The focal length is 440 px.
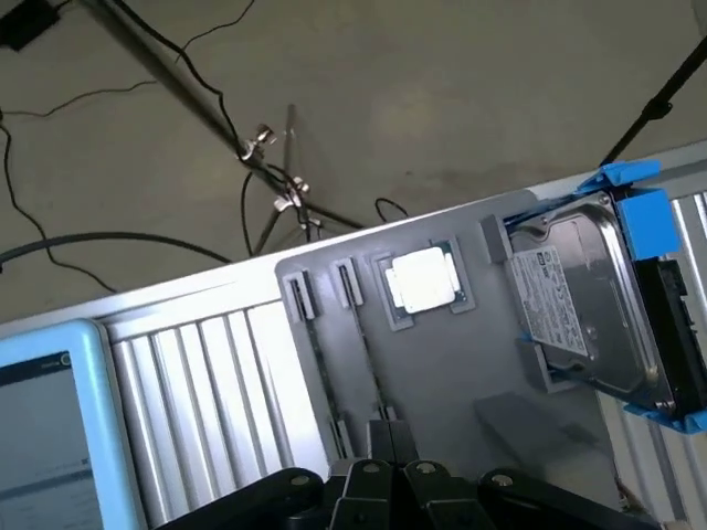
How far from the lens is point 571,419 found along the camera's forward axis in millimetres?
321

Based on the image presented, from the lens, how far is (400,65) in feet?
4.047

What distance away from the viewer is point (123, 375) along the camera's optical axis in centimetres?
34.2

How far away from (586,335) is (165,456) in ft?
1.027

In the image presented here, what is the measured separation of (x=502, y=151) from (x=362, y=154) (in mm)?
388

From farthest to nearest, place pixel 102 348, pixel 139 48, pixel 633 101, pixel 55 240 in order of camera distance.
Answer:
1. pixel 633 101
2. pixel 55 240
3. pixel 102 348
4. pixel 139 48

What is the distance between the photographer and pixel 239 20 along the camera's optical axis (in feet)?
4.133

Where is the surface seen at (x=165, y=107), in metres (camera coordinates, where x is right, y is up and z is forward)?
(-0.541, 0.469, 1.245)

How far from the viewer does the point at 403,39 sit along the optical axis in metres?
1.238

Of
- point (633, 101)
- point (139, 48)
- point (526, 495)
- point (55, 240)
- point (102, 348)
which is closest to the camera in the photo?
point (526, 495)

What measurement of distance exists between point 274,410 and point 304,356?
5.1 centimetres

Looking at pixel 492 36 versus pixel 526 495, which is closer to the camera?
pixel 526 495

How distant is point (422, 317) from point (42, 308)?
4.302ft

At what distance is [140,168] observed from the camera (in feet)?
4.051

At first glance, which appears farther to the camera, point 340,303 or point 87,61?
point 87,61

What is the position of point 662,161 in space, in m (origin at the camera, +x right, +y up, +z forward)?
(0.241, 0.084, 0.335)

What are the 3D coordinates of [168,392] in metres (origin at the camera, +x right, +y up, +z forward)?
(-0.146, -0.097, 0.343)

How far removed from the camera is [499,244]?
298mm

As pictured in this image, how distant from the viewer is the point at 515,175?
3.946 ft

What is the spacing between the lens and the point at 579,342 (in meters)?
0.233

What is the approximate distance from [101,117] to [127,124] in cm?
8.4

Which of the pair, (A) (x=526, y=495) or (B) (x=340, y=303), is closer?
(A) (x=526, y=495)

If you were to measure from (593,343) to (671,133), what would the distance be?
1247mm
